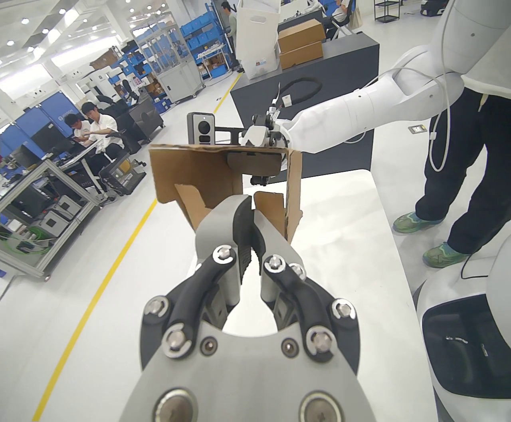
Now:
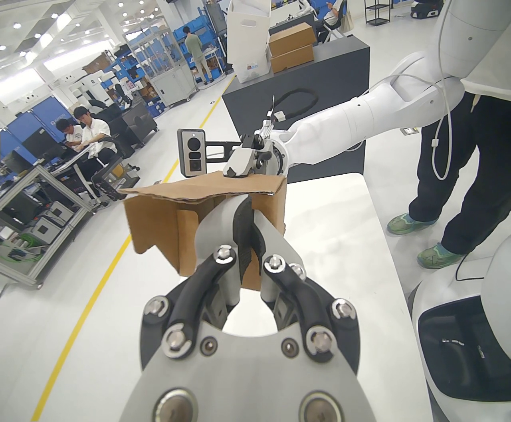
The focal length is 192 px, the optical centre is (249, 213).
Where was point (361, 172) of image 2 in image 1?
[368, 169]
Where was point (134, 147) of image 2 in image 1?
[140, 143]
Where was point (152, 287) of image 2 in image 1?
[159, 280]
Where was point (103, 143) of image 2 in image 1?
[110, 138]
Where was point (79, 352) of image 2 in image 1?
[86, 343]
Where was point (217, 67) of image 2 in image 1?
[224, 64]
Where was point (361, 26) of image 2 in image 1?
[369, 23]
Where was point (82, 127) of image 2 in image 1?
[90, 122]
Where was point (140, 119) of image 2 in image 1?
[147, 115]
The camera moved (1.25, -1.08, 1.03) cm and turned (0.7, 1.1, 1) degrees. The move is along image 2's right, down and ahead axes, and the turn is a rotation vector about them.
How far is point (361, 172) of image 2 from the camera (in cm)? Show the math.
In image 1: (368, 169)
Lens distortion: small
Corrected for the turn = (368, 169) rotated by (-0.7, -1.1, -1) degrees = (362, 170)
Shift in y = 170 - 172 = -2 px, too small to triangulate
Depth ≈ 131.8 cm
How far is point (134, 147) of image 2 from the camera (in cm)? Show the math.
In image 1: (140, 143)
Lens distortion: small
Corrected for the turn = (140, 143) rotated by (-0.7, -1.1, -1) degrees = (134, 147)
Shift in x = 134 - 134 = 0 px, too small to triangulate
Depth ≈ 405.9 cm
